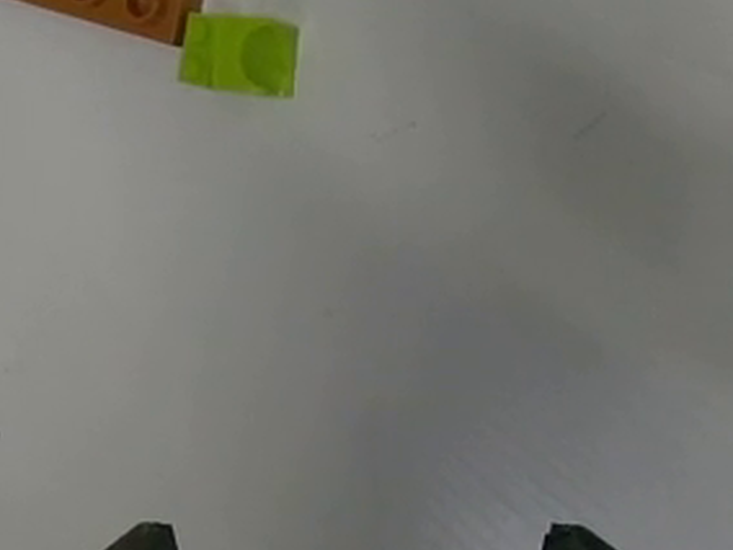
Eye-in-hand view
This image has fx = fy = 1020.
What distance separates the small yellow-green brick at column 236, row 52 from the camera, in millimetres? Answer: 230 millimetres
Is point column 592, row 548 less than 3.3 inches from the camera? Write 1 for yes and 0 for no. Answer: 0
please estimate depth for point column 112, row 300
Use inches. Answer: 10 inches
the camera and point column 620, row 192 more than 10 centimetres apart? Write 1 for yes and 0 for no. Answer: 1
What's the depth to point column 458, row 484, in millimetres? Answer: 231 millimetres
